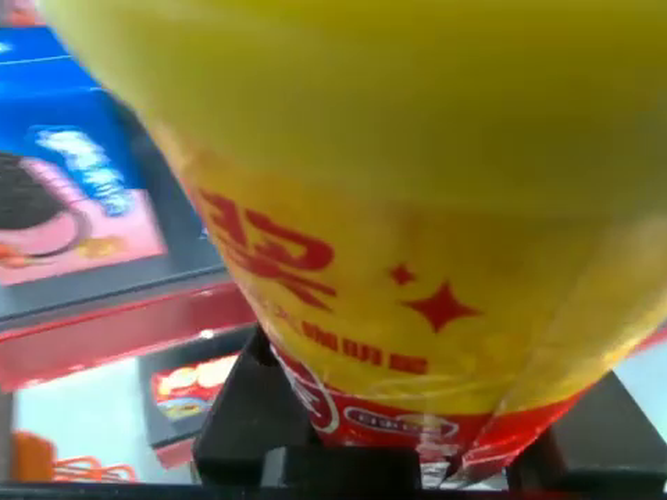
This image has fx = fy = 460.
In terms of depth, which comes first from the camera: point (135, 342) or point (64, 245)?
point (64, 245)
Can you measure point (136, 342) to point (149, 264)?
approximately 1.9 in
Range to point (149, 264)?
approximately 10.5 in
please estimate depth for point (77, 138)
approximately 7.6 in
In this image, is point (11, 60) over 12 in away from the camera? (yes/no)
no
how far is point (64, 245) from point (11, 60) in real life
approximately 3.6 in
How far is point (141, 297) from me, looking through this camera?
approximately 10.7 in
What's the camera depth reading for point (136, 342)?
approximately 10.9 in
